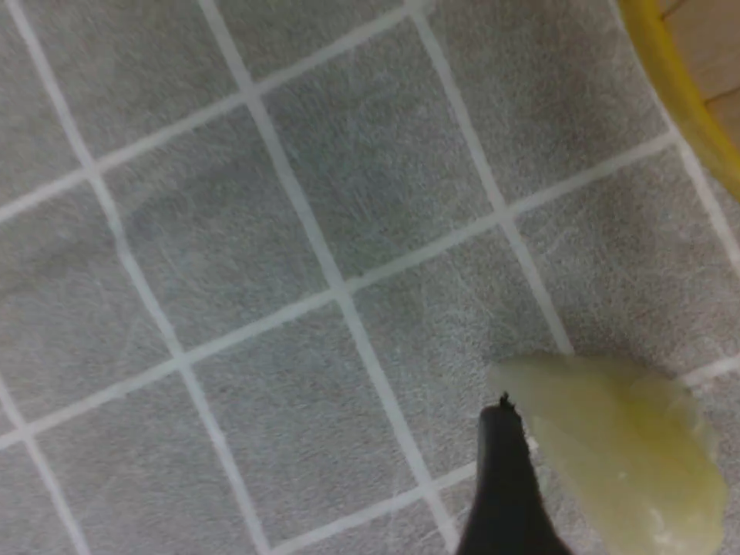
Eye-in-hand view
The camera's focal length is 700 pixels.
How far is it from point column 143, row 51 over to point column 713, row 442 in millimetres? Leave out the unit. 144
If you measured straight from point column 338, row 188 to point column 75, row 496 with a ruler, what would you get in millimetres? Leave out the unit. 91
Distance between point column 556, row 434 and point column 78, row 482 please
Use millimetres. Leave out the unit. 106
How far away from the viewer does point column 75, row 496 sit in millimetres? Leave out the unit. 157
